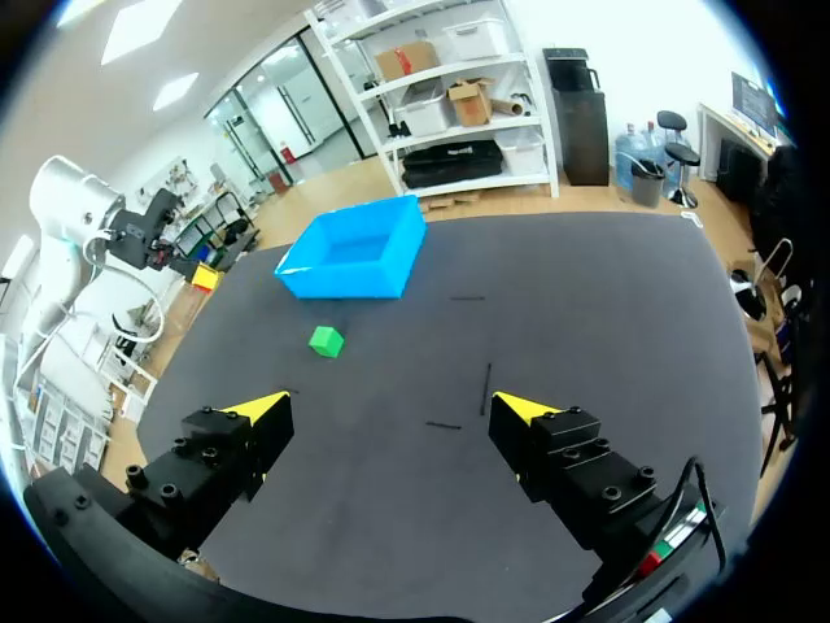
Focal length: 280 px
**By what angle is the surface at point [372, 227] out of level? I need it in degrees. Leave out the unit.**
85

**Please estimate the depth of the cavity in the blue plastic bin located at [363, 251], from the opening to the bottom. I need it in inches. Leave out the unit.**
3

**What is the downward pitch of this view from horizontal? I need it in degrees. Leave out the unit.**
46

